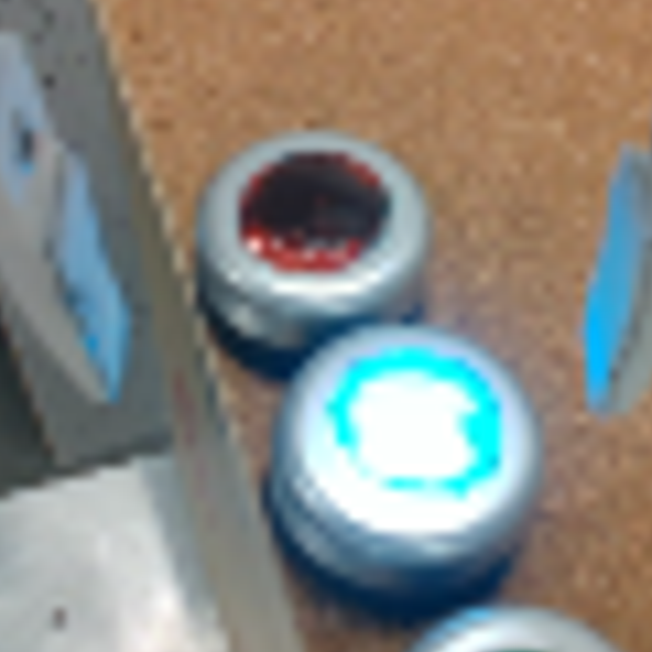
- What distance separates the spot at (211, 364) from the camera?
- 0.336 m.
- what is distance of the spot at (27, 624) to the camera
- 0.722 m.
- I want the one farther from the camera, the spot at (472, 168) or the spot at (342, 255).
- The spot at (472, 168).
- What's the distance to the spot at (374, 190) from the camera position?
- 0.324 m.
